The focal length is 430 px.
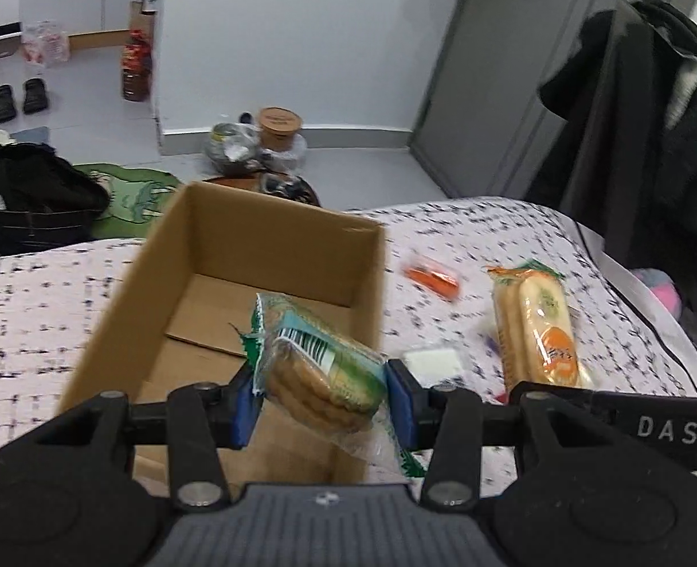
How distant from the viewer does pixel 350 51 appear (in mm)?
1232

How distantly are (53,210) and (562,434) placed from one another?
102.6cm

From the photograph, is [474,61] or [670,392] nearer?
[670,392]

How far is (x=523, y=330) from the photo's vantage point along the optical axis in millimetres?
191

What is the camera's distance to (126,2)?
64.55 inches

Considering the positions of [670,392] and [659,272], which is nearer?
[670,392]

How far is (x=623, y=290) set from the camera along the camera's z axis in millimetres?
465

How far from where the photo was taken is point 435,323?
0.380 m

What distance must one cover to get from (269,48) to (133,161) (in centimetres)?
54.8

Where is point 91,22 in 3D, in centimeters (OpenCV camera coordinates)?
(-134.4, -137.4, 163.7)

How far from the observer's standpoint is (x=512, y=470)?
0.972 ft

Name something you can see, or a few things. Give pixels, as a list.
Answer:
- clear cookie pack [324,372]

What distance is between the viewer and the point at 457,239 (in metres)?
0.461

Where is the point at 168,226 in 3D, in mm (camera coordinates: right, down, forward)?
(-124, -38, 274)

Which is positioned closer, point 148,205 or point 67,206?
point 67,206

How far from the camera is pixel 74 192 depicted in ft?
2.820

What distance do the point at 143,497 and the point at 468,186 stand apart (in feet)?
4.651

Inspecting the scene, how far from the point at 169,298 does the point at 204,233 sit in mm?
59
